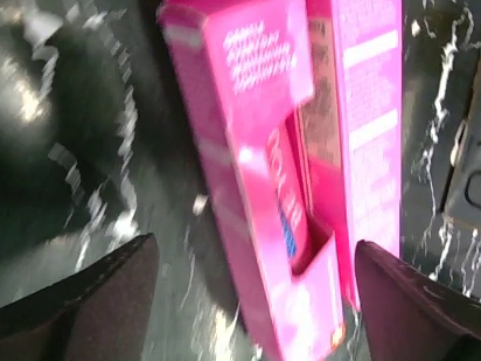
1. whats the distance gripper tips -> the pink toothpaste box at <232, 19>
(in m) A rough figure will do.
0.07
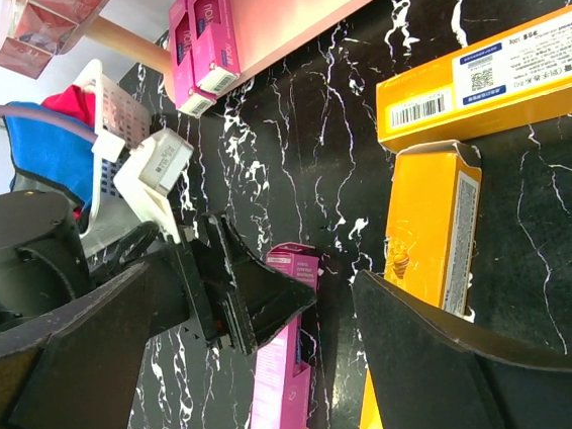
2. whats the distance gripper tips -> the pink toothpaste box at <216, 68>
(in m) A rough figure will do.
0.33
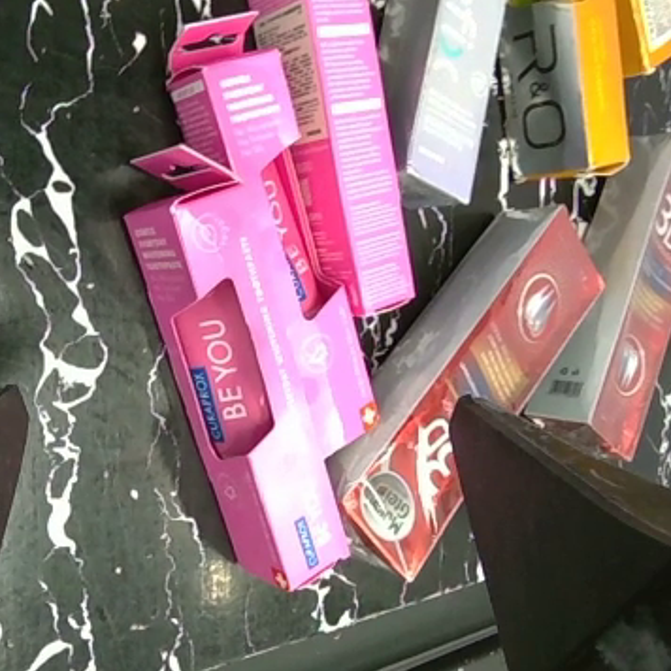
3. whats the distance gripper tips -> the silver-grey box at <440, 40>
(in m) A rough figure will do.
0.24
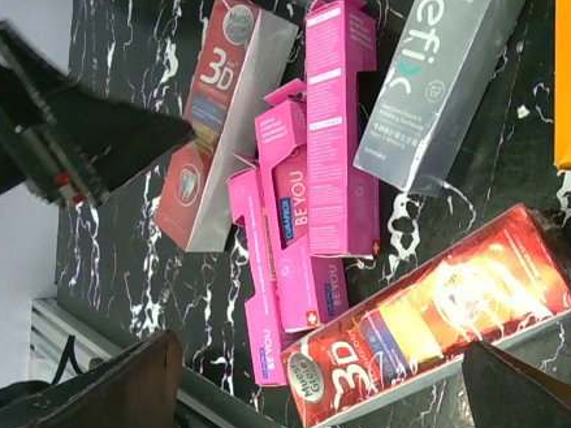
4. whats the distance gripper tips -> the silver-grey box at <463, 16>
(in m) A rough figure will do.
0.21
